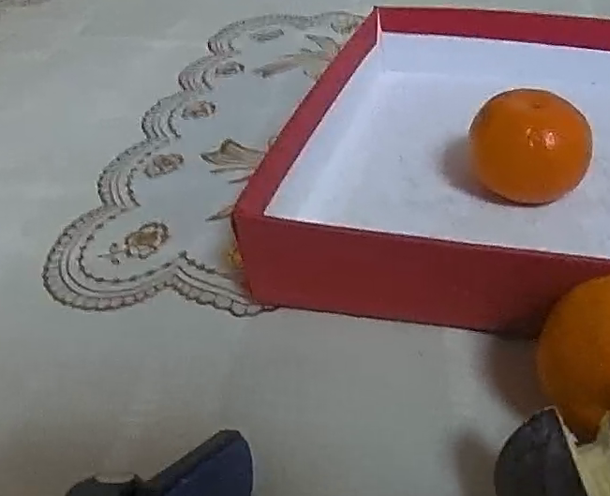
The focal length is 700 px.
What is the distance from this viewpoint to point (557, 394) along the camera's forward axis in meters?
0.15

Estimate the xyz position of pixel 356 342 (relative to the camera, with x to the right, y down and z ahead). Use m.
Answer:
(0.014, 0.027, 0.198)

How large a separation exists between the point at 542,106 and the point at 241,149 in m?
0.13

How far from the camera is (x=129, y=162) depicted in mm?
301

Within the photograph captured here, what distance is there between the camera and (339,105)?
0.931 ft

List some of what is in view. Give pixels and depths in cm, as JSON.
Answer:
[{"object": "red tray", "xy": [380, 277], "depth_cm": 19.1}]

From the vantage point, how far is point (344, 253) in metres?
0.19

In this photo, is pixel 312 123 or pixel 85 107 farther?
pixel 85 107

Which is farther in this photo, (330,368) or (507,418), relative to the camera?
(330,368)

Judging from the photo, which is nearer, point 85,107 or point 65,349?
point 65,349

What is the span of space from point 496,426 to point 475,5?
1.103 ft

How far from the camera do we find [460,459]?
0.16 m

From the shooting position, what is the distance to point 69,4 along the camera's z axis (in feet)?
1.74

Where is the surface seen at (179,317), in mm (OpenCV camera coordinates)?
(-40, 21, 216)

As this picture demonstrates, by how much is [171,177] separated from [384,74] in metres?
0.12

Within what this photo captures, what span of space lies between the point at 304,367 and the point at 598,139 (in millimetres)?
164

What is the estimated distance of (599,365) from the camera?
0.456 feet

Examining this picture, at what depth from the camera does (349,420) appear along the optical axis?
176mm
